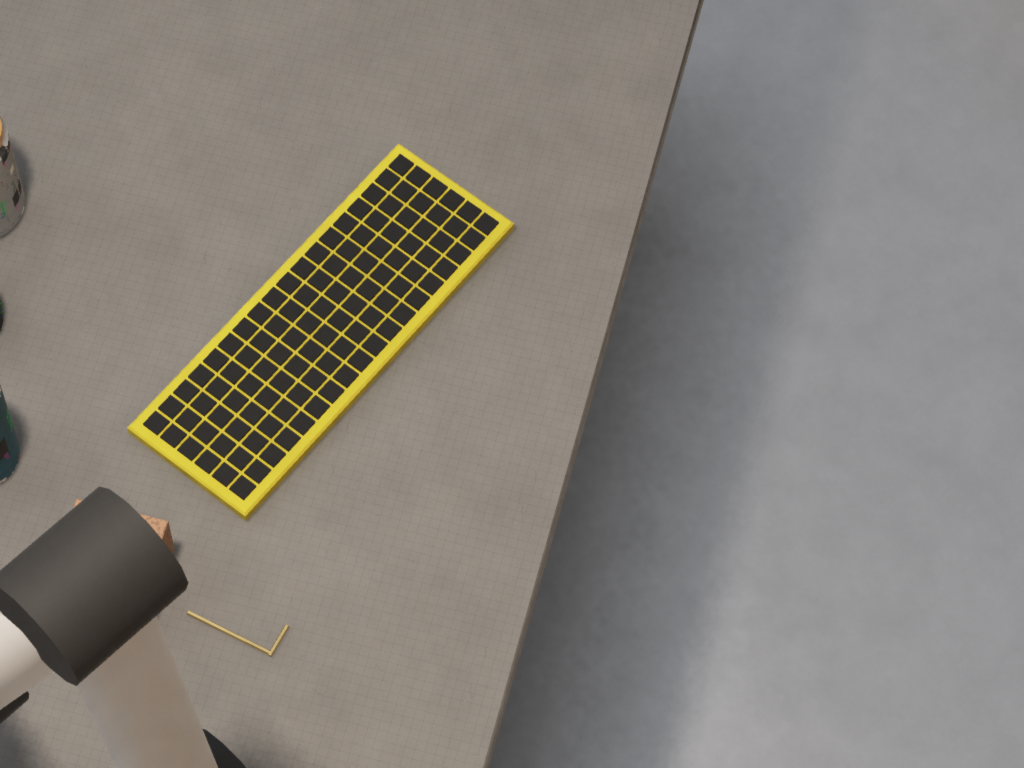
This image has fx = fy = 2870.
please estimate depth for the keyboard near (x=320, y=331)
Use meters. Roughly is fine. It's 2.4 m away.
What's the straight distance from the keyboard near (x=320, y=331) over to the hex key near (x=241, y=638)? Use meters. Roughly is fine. I get 0.3 m.
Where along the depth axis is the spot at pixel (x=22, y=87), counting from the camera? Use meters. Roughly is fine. Roughly 2.6 m.
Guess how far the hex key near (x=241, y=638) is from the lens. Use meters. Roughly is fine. 2.3 m or so.
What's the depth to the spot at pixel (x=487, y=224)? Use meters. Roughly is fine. Somewhere near 2.5 m.
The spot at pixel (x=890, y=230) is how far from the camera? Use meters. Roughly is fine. Roughly 3.2 m from the viewpoint.
